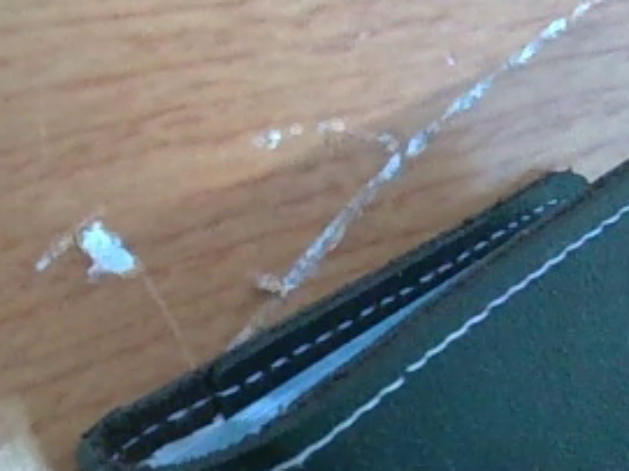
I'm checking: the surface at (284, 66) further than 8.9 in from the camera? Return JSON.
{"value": false}
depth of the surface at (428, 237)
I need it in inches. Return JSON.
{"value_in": 4.2}
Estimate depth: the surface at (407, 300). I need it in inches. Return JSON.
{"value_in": 3.9}
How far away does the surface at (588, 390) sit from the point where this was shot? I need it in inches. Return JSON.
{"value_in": 3.9}
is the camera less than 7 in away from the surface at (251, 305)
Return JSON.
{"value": true}
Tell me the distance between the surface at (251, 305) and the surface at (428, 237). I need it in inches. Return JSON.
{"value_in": 1.0}
